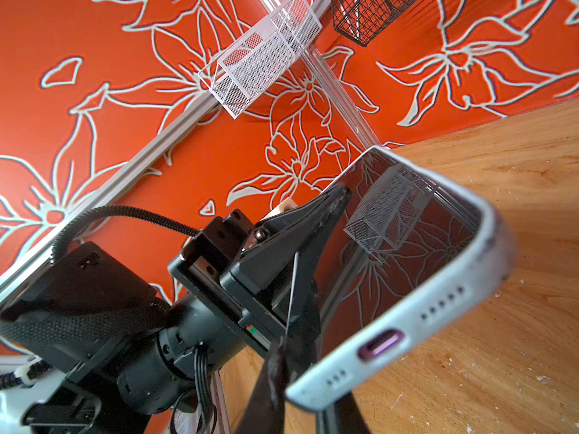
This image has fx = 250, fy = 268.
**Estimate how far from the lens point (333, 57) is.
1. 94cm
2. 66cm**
2

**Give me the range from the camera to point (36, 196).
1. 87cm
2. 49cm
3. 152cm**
2

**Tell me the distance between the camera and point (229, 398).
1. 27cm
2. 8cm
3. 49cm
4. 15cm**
3

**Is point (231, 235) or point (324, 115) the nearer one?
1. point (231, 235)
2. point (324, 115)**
1

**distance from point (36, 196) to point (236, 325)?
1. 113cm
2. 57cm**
2

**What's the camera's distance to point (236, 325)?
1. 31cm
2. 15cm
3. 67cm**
2

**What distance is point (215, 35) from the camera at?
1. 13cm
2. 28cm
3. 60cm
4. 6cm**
3

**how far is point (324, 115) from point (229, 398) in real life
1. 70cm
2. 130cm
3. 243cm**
1

